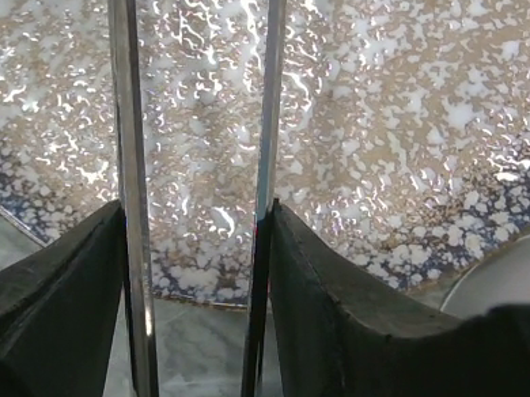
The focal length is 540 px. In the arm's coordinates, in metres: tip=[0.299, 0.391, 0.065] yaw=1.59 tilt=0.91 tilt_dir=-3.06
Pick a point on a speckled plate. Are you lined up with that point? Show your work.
Speckled plate: at (462, 68)
Where the gripper would land, going straight down: (208, 204)
Offset right in the image ~ 0.089 m
Offset up in the image ~ 0.048 m
Image right, in the arm's axes = (cos(yaw), sin(yaw)) = (cos(1.59), sin(1.59)) = (-0.019, 1.000)
Image up, in the arm's axes = (-sin(yaw), cos(yaw)) = (-1.000, -0.019)
Move = offset right * image right + offset up * image up = 0.089 * (-0.019, 1.000) + 0.048 * (-1.000, -0.019) = (-0.050, 0.088) m
New position = tip + move = (0.299, 0.391) + (-0.050, 0.088) = (0.249, 0.479) m
Distance to move = sqrt((-0.050)**2 + 0.088**2) = 0.101 m
Lined up (within 0.02 m)? 0.101 >= 0.02, so no
